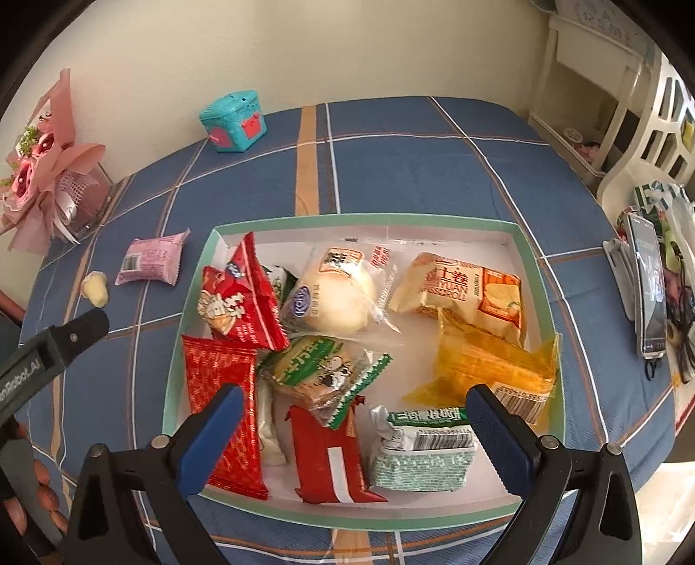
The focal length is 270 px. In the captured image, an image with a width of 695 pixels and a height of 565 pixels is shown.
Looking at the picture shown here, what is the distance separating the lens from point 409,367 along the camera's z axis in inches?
7.29

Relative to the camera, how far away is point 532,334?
0.601 feet

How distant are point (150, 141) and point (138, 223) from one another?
0.778ft

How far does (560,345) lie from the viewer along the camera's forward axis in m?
0.145

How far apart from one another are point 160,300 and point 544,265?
0.405 metres

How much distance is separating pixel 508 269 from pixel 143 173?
0.651 meters

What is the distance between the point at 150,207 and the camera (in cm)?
30.8

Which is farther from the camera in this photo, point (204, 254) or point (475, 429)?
point (204, 254)

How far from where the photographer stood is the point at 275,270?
200 mm

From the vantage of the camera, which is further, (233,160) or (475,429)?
(233,160)

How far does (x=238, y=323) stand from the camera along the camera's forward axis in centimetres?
15.0

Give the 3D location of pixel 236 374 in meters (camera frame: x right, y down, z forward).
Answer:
(-0.071, 0.042, 0.149)

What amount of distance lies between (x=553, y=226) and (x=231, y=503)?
401 mm

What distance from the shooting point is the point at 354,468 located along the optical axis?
140mm

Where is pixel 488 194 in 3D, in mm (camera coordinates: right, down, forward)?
(156, -128, 258)

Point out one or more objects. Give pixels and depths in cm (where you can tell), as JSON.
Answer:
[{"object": "red patterned packet", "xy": [221, 368], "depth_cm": 15.1}, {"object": "small cream jelly cup", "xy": [96, 289]}, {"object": "pink packet", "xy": [150, 259], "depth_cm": 22.4}, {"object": "pink paper bouquet", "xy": [44, 165]}, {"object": "green-rimmed white box", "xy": [533, 270], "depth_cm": 18.6}]

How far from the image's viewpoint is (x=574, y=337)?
183 mm

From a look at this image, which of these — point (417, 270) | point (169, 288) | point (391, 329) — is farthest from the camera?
point (169, 288)
